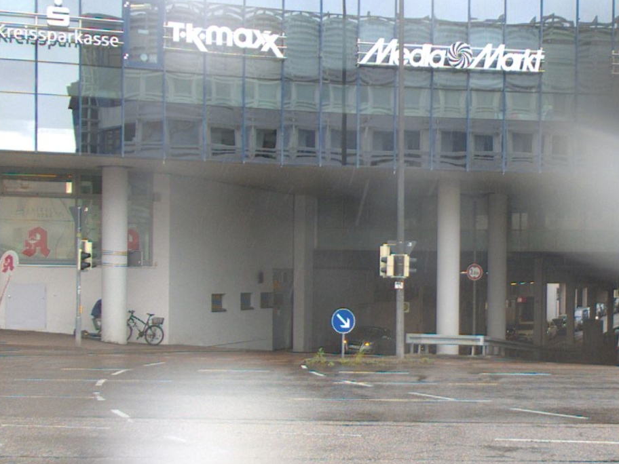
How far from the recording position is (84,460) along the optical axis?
10.4m

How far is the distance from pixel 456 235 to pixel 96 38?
44.6 ft

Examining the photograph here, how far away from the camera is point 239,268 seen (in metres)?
44.0

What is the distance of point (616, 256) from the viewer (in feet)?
176

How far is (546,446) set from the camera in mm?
10703

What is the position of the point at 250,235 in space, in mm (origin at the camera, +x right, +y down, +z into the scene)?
(-2325, 139, 44959)

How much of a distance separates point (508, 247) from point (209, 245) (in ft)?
42.5

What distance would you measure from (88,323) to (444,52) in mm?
14828

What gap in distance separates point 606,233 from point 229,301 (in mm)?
15701

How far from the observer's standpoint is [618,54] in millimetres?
35488

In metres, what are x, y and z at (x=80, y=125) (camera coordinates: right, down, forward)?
(-6.60, -2.94, 33.28)

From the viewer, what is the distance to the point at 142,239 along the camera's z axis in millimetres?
38889

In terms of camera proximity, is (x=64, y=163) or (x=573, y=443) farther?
(x=64, y=163)

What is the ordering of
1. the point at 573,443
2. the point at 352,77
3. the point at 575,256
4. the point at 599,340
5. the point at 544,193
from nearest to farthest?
the point at 573,443, the point at 352,77, the point at 544,193, the point at 575,256, the point at 599,340

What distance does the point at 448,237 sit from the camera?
126ft

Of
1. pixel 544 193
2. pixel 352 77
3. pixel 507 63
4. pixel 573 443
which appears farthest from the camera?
pixel 544 193

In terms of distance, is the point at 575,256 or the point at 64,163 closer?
the point at 64,163

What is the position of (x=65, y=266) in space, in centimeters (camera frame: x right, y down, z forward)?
(-813, 113, 3817)

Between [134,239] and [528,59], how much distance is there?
14680 mm

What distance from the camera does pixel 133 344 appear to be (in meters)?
36.9

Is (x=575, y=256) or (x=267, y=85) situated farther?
(x=575, y=256)

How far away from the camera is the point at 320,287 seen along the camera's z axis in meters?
51.9

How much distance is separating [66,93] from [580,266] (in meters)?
30.9
